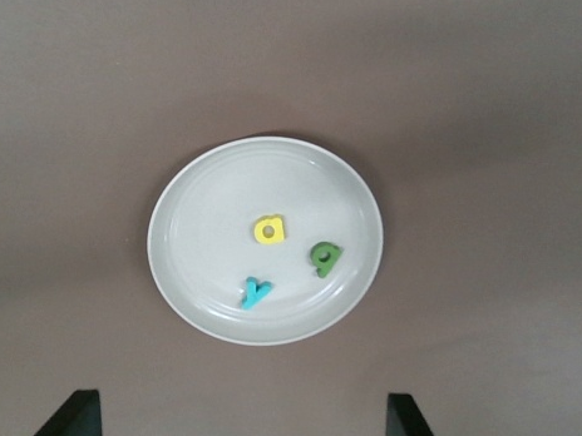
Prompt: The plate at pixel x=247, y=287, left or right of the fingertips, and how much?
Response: 1.6 cm to the left

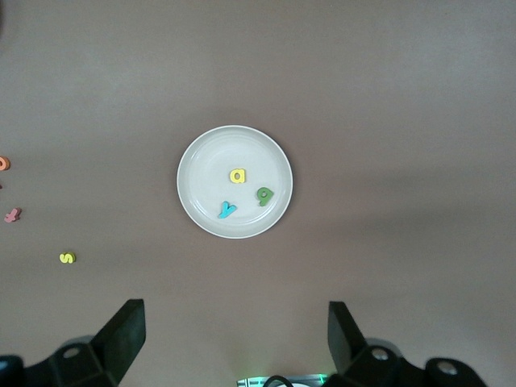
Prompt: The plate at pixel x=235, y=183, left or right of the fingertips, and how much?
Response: 2.8 cm to the left

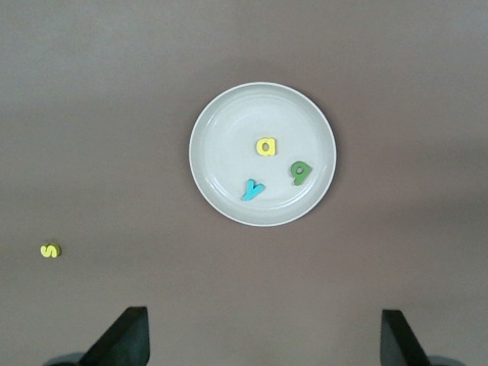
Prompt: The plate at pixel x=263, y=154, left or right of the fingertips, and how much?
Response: 2.8 cm to the left

